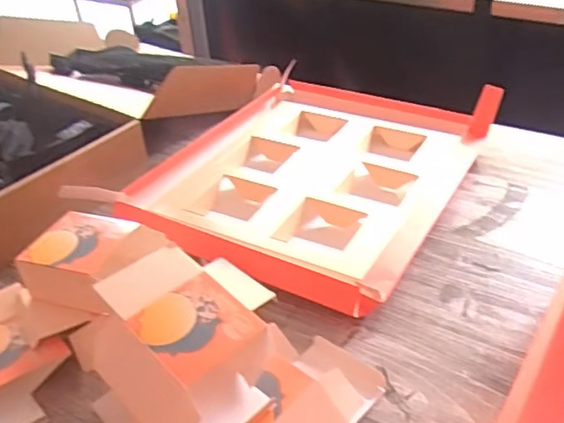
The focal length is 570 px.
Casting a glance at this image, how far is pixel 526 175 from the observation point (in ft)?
2.493

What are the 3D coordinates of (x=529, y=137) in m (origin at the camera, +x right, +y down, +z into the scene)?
(0.375, -0.112, 0.845)

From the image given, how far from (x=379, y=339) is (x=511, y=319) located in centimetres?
13.4

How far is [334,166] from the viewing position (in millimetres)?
762

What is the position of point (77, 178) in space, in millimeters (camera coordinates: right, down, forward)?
(-252, -40, 718)

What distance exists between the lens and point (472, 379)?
0.500 meters

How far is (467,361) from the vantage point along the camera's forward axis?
51.6cm

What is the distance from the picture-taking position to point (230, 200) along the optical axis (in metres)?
0.740

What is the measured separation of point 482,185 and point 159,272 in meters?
0.448

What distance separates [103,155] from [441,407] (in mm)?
512

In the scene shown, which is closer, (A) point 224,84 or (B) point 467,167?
(B) point 467,167

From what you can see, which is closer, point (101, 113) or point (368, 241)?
point (368, 241)

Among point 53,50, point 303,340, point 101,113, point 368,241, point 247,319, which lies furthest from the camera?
point 53,50

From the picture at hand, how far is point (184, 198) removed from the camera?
73.4 centimetres

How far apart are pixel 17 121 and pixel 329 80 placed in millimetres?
1410

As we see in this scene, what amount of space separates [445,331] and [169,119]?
49.2cm

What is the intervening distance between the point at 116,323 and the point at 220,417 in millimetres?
117

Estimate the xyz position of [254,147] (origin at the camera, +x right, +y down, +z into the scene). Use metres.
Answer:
(-0.039, -0.091, 0.820)

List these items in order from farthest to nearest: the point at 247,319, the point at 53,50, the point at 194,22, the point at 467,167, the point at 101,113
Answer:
1. the point at 194,22
2. the point at 53,50
3. the point at 101,113
4. the point at 467,167
5. the point at 247,319

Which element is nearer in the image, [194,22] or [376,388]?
[376,388]

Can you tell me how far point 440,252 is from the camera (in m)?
0.639

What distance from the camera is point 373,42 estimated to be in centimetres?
187.4

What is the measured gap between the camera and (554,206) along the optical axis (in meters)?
0.700
